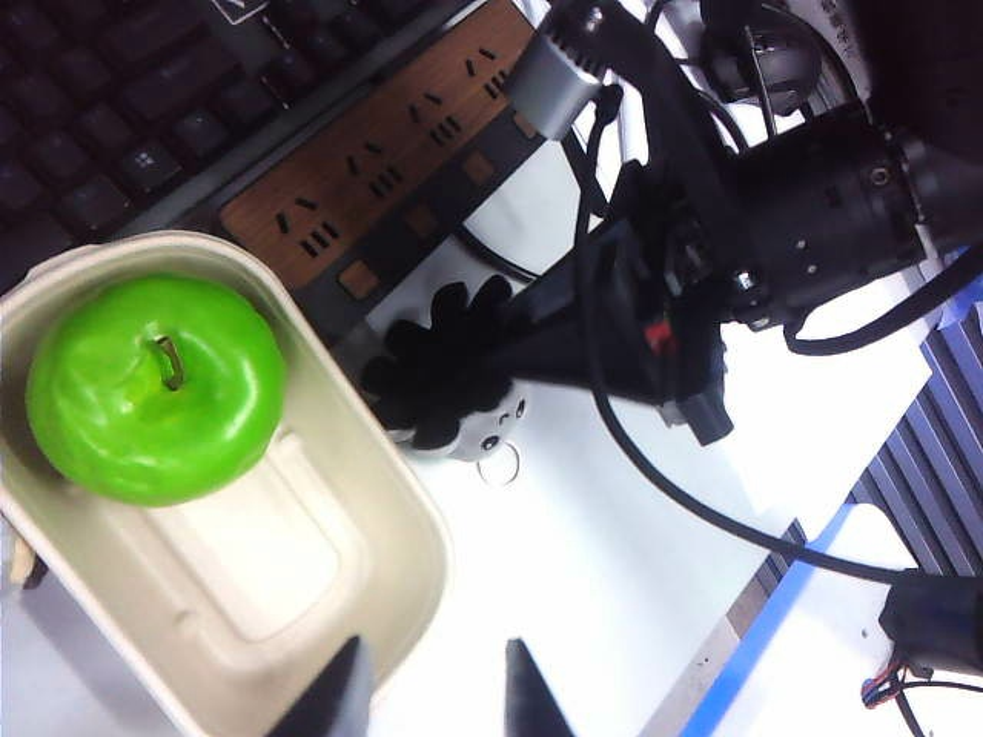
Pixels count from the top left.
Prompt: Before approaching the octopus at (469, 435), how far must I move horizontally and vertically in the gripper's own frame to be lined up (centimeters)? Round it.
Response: The sideways and vertical offset from the gripper's axis to the octopus at (469, 435) is 1 centimeter left and 9 centimeters down.

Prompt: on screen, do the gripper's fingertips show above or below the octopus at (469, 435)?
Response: The gripper's fingertips appear below the octopus at (469, 435) in the 2D image.

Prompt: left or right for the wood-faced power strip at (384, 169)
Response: Left, judging by the image.

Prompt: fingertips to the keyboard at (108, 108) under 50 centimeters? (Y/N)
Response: Y

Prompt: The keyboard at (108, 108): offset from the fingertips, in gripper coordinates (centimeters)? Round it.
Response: Go 13 centimeters left, 4 centimeters up and 20 centimeters forward.

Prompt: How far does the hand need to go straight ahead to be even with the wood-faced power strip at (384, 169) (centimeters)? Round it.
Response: Estimated 25 centimeters.

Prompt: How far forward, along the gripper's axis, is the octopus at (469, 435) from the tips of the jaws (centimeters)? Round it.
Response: 18 centimeters forward.

